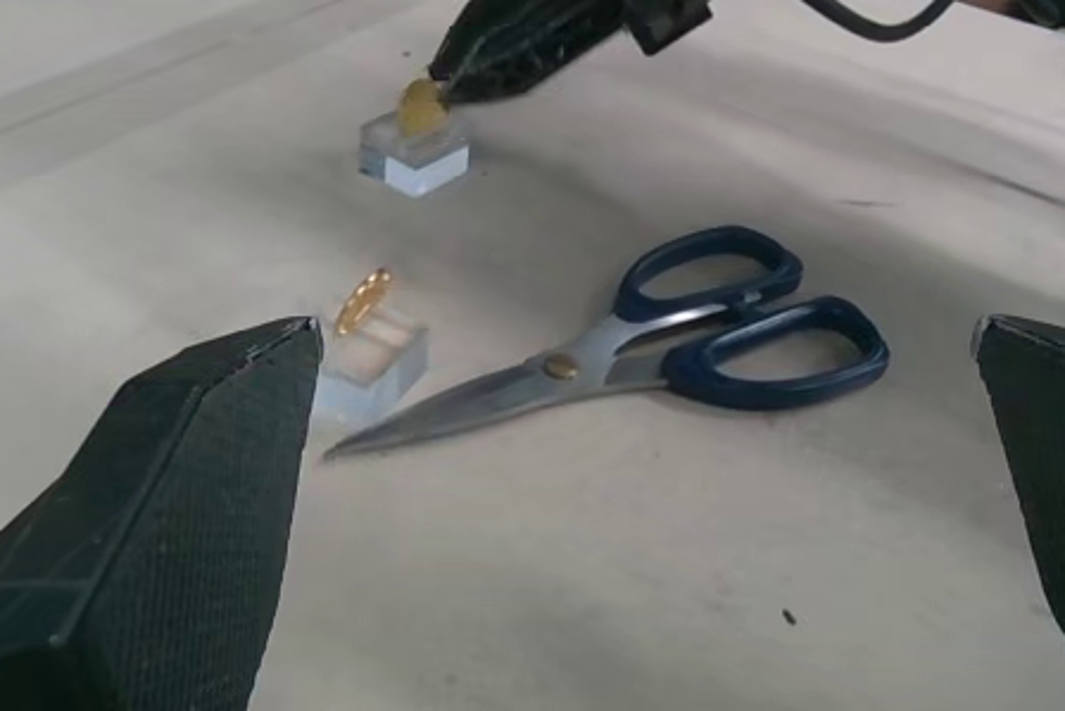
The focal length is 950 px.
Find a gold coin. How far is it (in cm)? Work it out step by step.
Pixel: (369, 293)
Endpoints: (336, 330), (389, 272)
Apparent size = √((389 - 336)² + (330 - 272)²) = 79 px
Actual size ≈ 2.1 cm
Depth = focal length × actual size / apparent size = 950 × 2.1 / 79 = 25.3 cm
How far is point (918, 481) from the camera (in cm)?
26.2
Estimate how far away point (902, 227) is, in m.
0.365
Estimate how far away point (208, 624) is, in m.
0.071
